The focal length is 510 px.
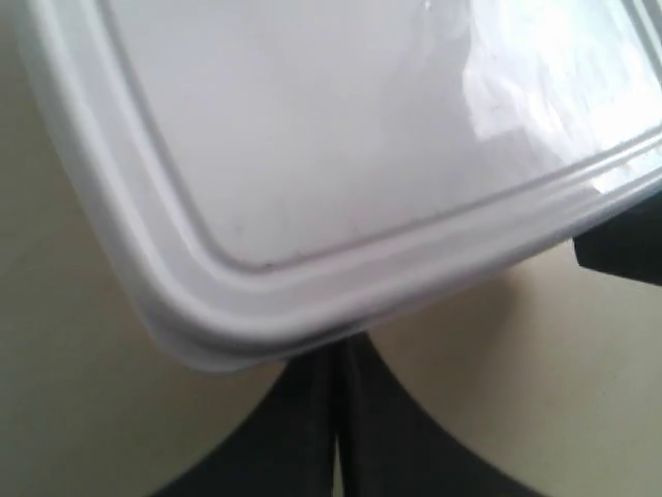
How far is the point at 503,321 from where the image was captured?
194 millimetres

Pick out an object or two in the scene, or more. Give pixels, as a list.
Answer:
- white container (362, 136)

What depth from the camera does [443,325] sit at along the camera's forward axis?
0.601 feet

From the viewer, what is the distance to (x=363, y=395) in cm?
8.4

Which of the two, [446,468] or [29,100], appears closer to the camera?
[446,468]

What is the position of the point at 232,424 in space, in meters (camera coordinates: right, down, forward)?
(-0.028, 0.057, 0.146)

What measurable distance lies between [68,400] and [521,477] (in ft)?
0.489

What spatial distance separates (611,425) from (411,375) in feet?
0.298

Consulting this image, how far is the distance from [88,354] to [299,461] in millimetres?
93

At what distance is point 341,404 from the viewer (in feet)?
0.313

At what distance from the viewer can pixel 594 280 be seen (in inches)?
8.56

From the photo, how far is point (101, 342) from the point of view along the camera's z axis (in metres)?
0.138

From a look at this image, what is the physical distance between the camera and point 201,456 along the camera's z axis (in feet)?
0.464

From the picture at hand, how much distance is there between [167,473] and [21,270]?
0.066m

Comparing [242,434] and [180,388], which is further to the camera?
[180,388]

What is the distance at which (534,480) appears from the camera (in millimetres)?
182

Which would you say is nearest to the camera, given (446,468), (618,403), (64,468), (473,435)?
(446,468)

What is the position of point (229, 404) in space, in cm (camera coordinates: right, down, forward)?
(-2.9, 5.1, 14.7)
